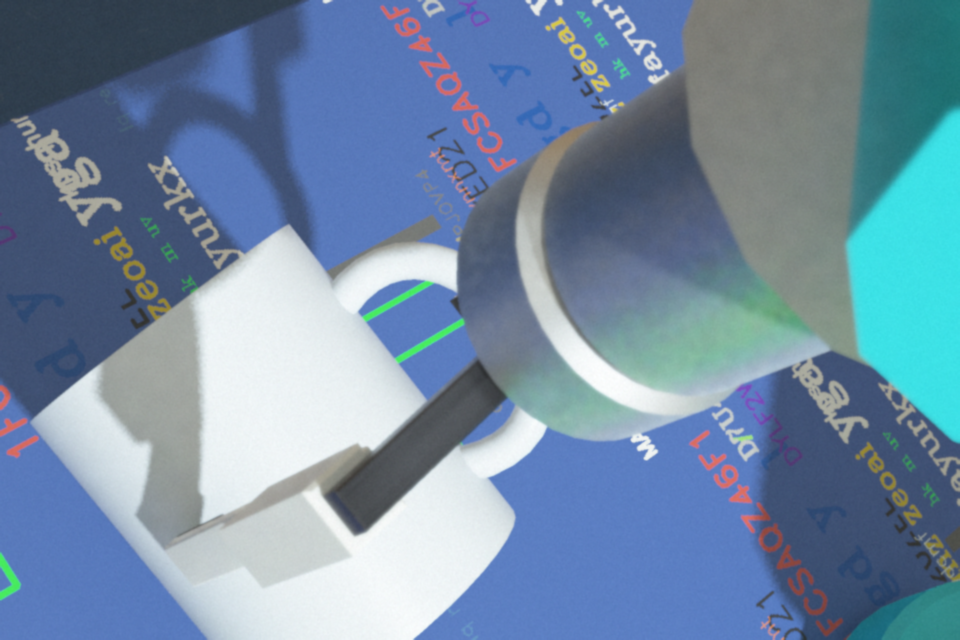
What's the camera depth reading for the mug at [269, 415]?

0.354 meters

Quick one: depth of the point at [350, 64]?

0.568 meters

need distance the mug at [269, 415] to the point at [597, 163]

0.140 meters

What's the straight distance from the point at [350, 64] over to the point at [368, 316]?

0.105 meters

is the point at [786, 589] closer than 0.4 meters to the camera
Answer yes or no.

no

